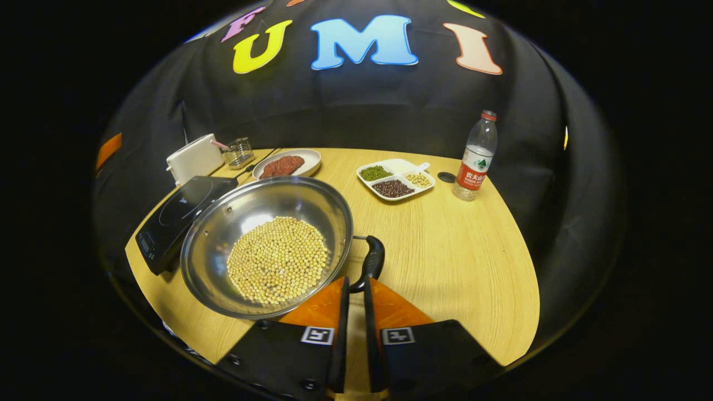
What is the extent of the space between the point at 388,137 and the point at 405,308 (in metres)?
0.58

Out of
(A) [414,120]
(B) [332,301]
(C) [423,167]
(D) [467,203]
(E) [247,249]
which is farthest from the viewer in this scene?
(A) [414,120]

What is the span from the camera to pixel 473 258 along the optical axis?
0.23 meters

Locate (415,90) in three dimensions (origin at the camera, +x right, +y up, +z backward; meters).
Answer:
(0.177, 0.402, -0.426)

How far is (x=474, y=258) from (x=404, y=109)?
0.51 meters

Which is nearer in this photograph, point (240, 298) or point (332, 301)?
point (332, 301)

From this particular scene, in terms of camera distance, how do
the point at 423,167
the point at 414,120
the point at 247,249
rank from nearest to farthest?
the point at 247,249, the point at 423,167, the point at 414,120

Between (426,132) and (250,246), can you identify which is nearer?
(250,246)

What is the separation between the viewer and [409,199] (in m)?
0.37

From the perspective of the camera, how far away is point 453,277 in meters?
0.21

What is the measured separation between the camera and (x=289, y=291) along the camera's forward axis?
20.2 centimetres

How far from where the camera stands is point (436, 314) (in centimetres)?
17.1

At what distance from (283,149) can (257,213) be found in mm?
456

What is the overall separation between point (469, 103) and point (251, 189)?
659 millimetres

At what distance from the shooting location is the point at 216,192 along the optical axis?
0.33m

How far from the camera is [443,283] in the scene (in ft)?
0.68

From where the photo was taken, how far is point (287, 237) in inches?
10.94

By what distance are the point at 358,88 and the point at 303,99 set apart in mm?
202

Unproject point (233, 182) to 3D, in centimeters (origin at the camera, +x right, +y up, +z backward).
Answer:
(-31.0, 6.2, -36.6)

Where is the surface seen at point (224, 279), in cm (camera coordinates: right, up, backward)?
(-20.5, -13.1, -19.5)

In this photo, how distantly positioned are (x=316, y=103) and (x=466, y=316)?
2.411 feet

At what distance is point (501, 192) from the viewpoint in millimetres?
538

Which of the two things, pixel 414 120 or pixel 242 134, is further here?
pixel 242 134
